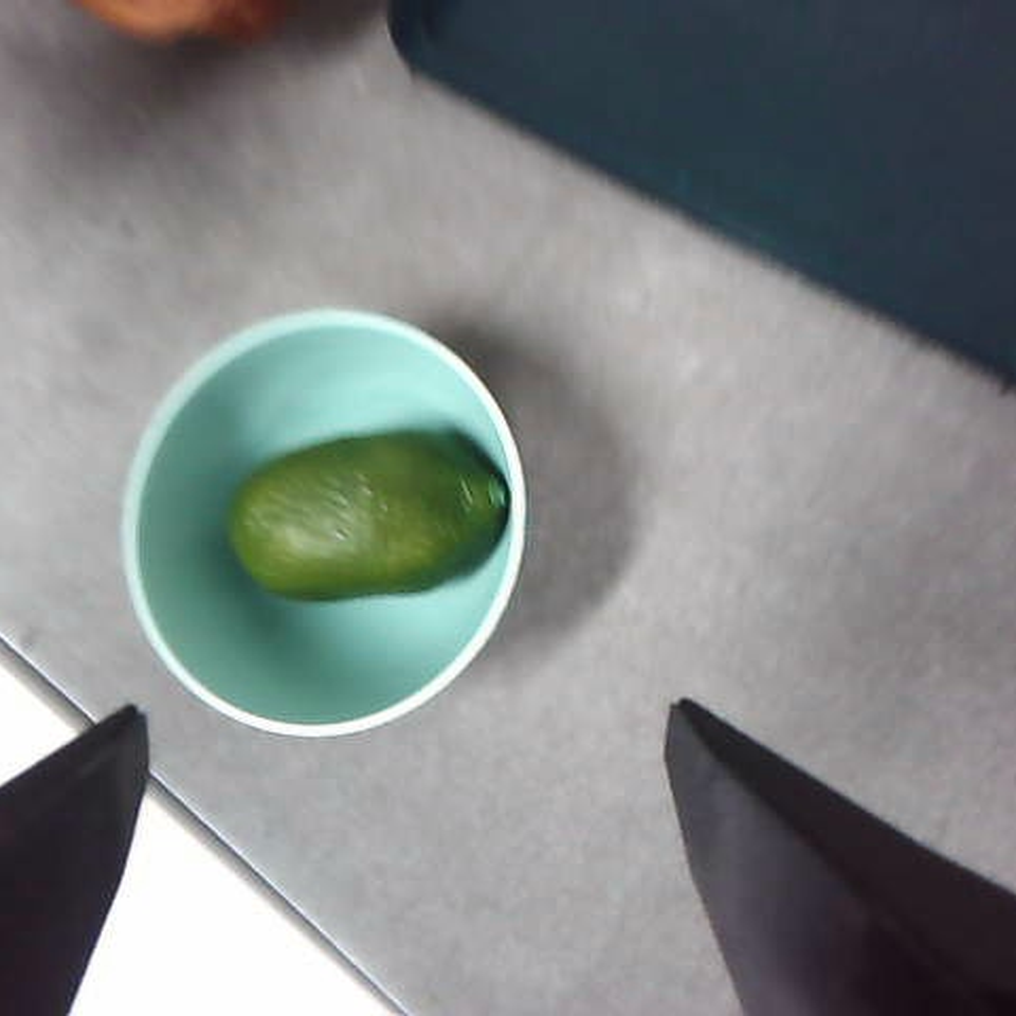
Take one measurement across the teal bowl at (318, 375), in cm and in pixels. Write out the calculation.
True size ≈ 12.0 cm
Edges: (302, 735), (345, 312)
Apparent size = √((345 - 302)² + (735 - 312)²) = 425 px
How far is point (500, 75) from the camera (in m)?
0.331
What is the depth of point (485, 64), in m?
0.333
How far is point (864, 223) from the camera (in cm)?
28.5
